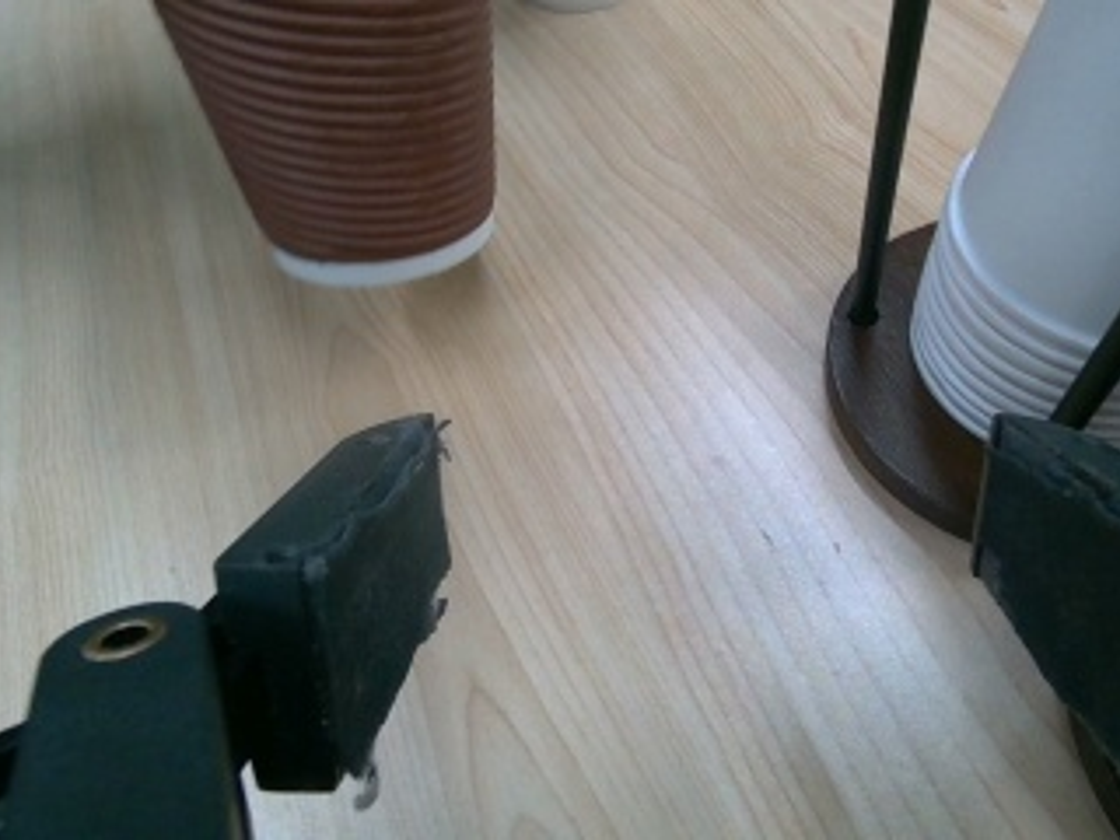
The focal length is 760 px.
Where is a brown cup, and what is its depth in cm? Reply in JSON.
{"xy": [337, 82], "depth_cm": 17.4}
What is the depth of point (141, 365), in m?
0.25
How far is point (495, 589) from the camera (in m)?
0.19
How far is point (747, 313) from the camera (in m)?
0.23
